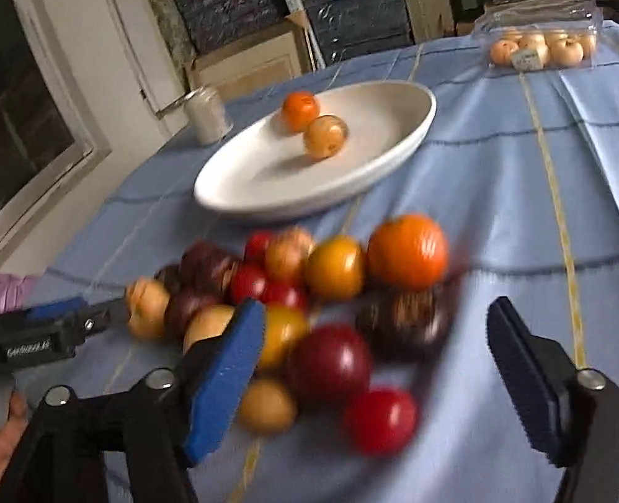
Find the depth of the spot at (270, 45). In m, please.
about 1.347 metres

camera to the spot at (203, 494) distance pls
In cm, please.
about 16.5 centimetres

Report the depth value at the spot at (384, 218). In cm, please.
about 27.5 centimetres

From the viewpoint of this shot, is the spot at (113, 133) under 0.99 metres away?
no

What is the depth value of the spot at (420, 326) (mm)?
about 174 millimetres

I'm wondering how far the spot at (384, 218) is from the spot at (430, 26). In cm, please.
about 126.6 centimetres

